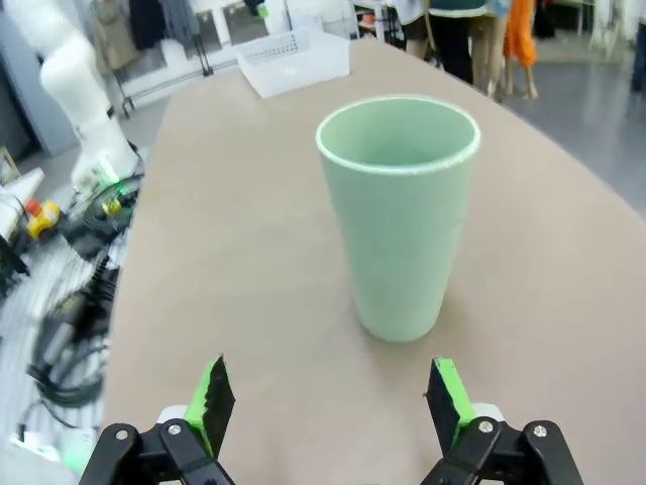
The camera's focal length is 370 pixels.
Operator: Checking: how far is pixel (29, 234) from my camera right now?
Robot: 68.0 cm
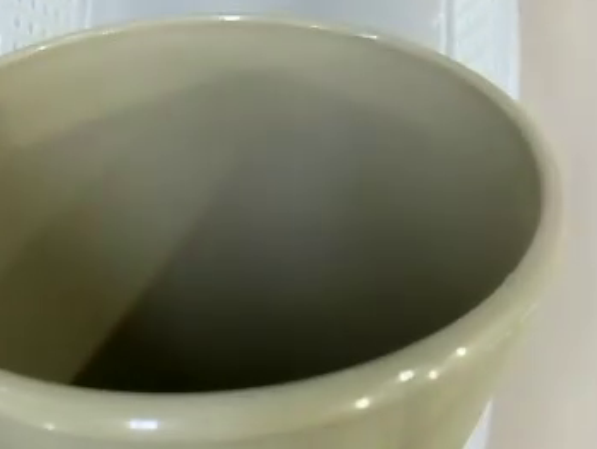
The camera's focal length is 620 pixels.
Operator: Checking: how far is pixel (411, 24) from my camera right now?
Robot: 30.3 cm
